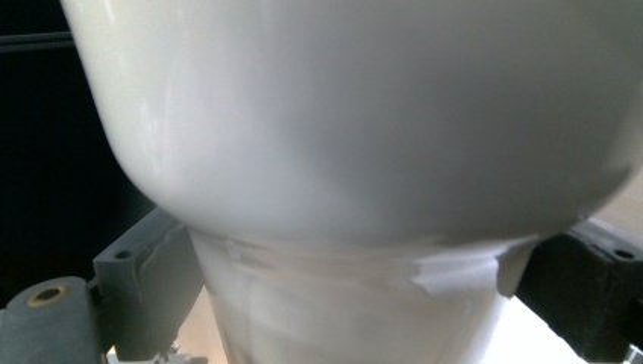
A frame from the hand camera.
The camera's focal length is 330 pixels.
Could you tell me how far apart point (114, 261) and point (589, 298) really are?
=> about 9.3cm
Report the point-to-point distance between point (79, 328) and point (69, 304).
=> about 0.7cm
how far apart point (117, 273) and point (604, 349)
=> about 9.8cm
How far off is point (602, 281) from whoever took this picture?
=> about 6.3cm
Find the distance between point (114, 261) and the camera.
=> about 6.2cm
